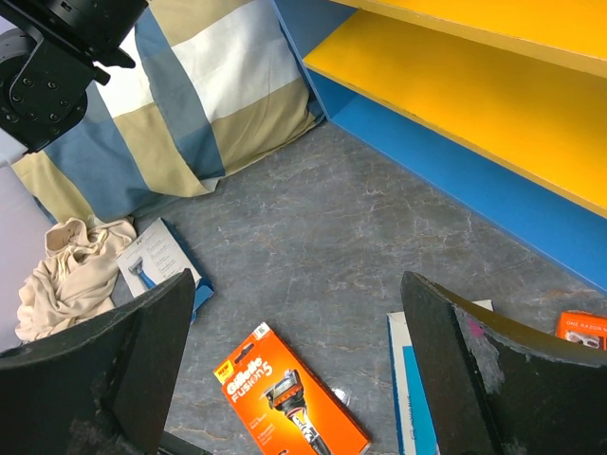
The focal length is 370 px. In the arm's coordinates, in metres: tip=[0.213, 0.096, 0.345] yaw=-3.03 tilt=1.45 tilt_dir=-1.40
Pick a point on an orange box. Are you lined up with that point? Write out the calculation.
Orange box: at (291, 416)
Going straight down, the gripper lands at: (421, 397)
Error right in the picture ≈ -0.146 m
Error up in the picture ≈ -0.014 m
Picture right, in the arm's axes = (cos(yaw), sin(yaw)) = (cos(-3.03), sin(-3.03)) = (-0.994, -0.111)
Picture up, in the arm's axes = (-sin(yaw), cos(yaw)) = (0.111, -0.994)
Move = error right × picture right + error up × picture up = -0.146 × (-0.994, -0.111) + (-0.014) × (0.111, -0.994) = (0.144, 0.030) m
Target = tip + move = (0.213, 0.096) + (0.144, 0.030) = (0.357, 0.126) m
Length of the move = √(0.144² + 0.030²) = 0.147 m
Lined up (within 0.02 m)? 0.147 ≥ 0.02, so no
